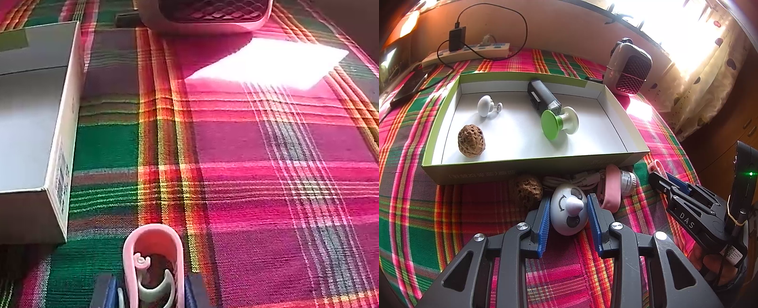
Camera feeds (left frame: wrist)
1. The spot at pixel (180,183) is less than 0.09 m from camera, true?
no
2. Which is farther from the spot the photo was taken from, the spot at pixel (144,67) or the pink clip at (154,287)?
the spot at pixel (144,67)
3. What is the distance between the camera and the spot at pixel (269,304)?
0.123 m
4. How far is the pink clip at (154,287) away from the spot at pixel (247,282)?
0.037 m
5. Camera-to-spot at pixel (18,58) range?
0.216 m
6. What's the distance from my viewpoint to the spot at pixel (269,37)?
0.298 m
